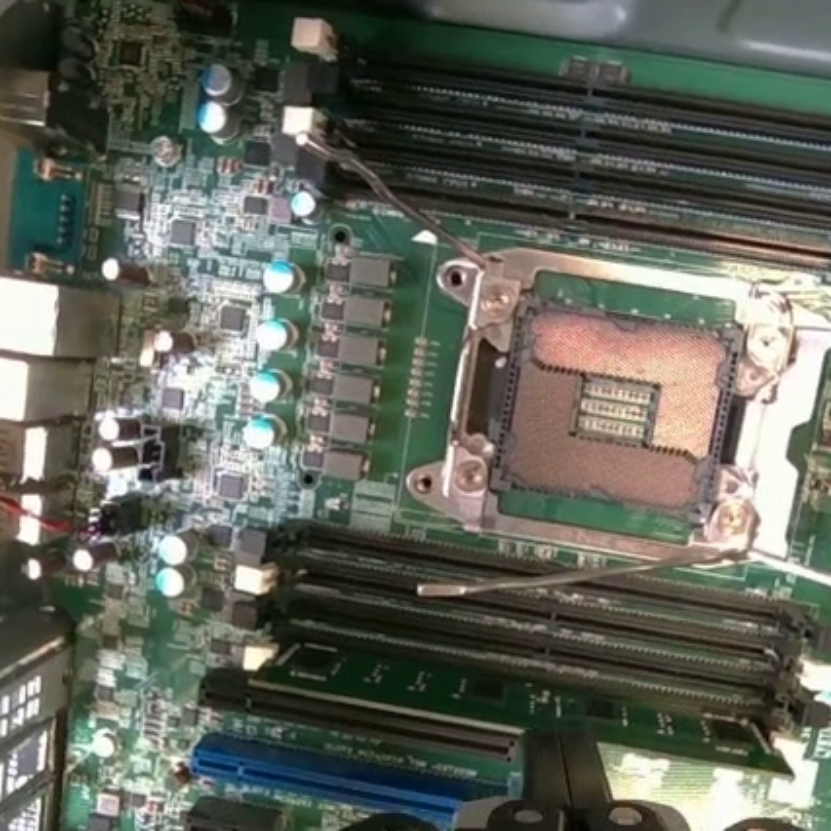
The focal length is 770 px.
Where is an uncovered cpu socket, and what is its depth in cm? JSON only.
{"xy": [660, 418], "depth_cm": 20.4}
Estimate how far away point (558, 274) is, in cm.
20.2
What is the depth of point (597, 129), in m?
0.195
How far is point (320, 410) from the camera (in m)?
0.211
